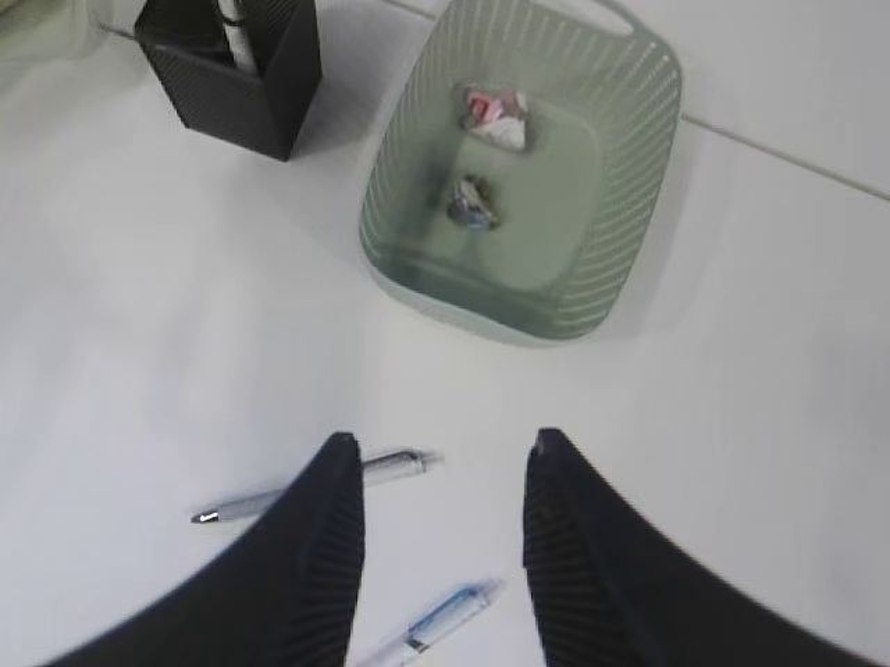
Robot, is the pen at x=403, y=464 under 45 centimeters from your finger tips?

Yes.

